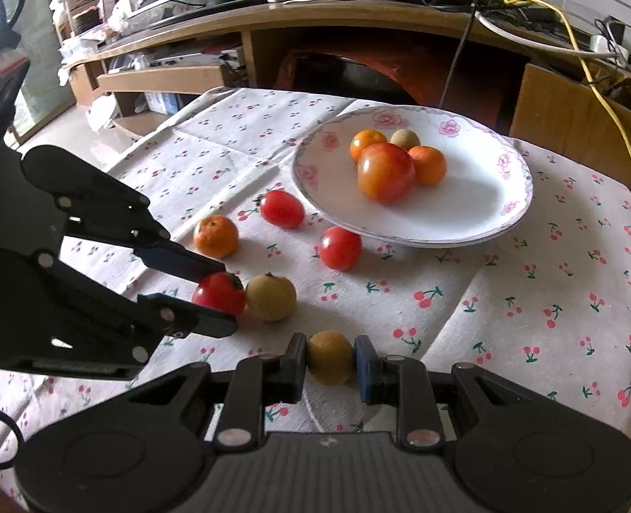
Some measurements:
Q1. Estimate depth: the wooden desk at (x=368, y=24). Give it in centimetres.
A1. 31.4 cm

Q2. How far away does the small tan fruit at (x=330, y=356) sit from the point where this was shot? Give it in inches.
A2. 5.4 in

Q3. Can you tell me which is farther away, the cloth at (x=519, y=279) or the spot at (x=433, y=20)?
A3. the spot at (x=433, y=20)

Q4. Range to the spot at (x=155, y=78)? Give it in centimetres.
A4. 54.4 cm

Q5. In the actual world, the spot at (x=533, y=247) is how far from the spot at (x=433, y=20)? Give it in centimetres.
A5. 26.6 cm

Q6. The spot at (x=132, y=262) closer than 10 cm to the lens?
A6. no

